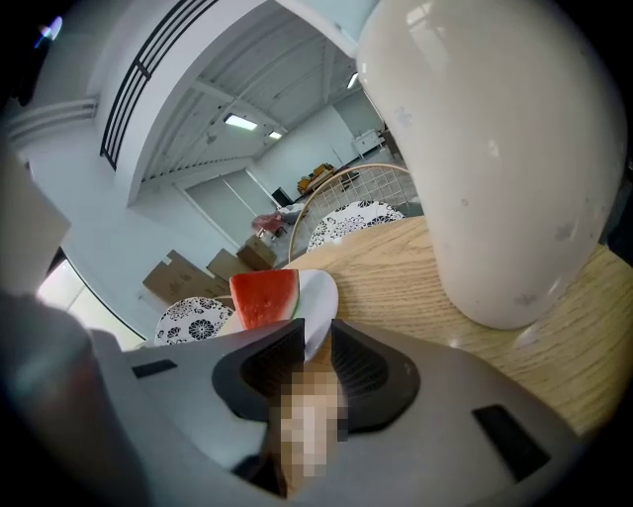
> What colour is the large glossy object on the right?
White
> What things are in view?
Watermelon, plate, wooden table, large white object, patterned cushions, cardboard boxes, railing, ceiling lights, gripper
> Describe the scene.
A gripper's dark jaws point toward a wooden table holding a piece of watermelon, a white plate and a large glossy white object. Behind the table are chairs with patterned cushions and some cardboard boxes. The room has white walls, a high ceiling with lights and a dark railing up above.
> I want to know how far pixel [266, 195] is from the camera. No need to be exact.
5.6 meters
> What is the direct line distance between pixel [320, 293] and pixel [266, 195]? No need to be exact.
6.2 meters
